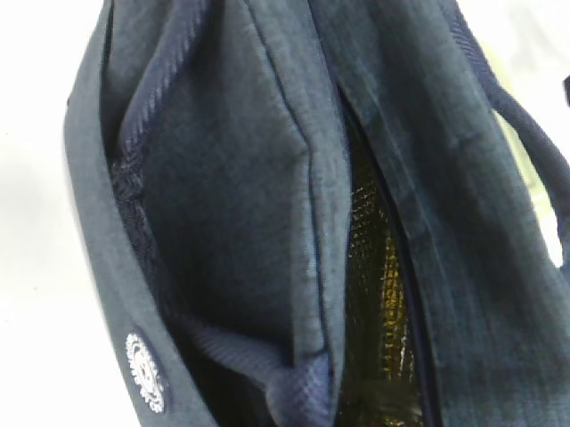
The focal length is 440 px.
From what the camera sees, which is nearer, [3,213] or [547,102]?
[3,213]

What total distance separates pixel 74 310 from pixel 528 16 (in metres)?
0.505

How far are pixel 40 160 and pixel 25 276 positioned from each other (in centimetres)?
6.8

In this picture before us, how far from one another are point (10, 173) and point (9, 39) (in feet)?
0.287

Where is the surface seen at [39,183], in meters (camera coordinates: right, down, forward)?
(-0.143, -0.009, 0.257)

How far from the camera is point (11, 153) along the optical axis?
256 mm

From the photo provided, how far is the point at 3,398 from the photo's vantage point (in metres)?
0.223

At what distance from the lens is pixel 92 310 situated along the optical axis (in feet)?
0.813

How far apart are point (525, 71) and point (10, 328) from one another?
0.482 m

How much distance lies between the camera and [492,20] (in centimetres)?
44.2

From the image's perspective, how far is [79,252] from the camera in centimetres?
25.4

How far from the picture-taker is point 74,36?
0.945 feet

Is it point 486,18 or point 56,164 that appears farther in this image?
point 486,18

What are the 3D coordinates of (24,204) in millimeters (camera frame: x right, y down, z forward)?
(-148, 3, 251)

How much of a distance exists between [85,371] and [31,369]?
2.6 centimetres

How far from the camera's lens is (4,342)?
0.755 ft

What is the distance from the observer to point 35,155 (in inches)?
10.24

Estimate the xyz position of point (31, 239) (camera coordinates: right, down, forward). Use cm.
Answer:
(-14.2, 2.3, 24.7)

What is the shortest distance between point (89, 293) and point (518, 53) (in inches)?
17.57

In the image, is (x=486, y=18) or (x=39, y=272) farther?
(x=486, y=18)

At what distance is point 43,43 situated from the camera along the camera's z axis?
280 millimetres
